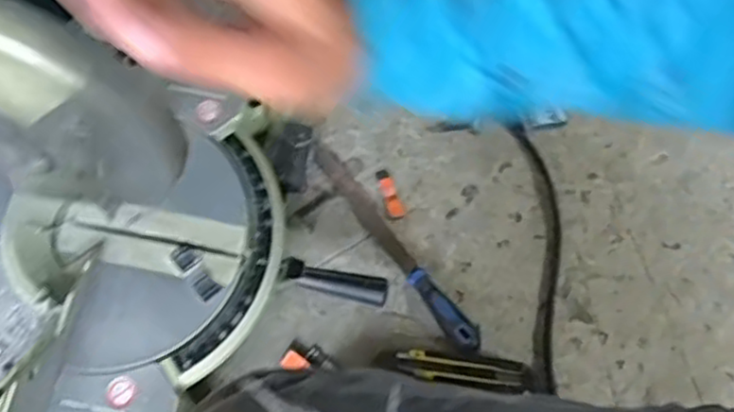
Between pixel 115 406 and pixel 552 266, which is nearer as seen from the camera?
pixel 115 406

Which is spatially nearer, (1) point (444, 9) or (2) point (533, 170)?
(1) point (444, 9)

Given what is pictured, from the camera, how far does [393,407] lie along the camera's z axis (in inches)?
12.56

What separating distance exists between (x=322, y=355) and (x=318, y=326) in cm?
3.3

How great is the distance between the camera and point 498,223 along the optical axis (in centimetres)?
82.8

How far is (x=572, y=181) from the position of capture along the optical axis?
84.2 centimetres

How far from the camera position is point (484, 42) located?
0.313 metres

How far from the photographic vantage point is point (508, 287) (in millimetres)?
800

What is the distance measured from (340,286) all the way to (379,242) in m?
0.100

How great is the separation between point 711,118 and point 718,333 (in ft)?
1.734

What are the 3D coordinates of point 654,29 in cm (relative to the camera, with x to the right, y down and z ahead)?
(12.5, -7.7, 31.0)

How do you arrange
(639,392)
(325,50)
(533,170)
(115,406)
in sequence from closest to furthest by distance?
(325,50) < (115,406) < (639,392) < (533,170)

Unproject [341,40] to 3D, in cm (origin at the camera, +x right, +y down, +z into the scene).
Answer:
(-1.0, -6.6, 28.3)

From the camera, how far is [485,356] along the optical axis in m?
0.765

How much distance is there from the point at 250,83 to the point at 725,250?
2.380 ft

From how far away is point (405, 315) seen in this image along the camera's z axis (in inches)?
31.25

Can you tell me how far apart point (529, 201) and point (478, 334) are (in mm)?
174

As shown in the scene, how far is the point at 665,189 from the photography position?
2.759ft

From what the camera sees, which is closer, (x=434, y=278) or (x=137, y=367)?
(x=137, y=367)

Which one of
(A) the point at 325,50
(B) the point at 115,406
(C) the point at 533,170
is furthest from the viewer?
(C) the point at 533,170

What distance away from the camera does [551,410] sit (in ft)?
1.281

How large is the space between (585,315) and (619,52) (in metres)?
0.529

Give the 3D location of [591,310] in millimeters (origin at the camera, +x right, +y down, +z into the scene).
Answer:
(250, 116, 796)
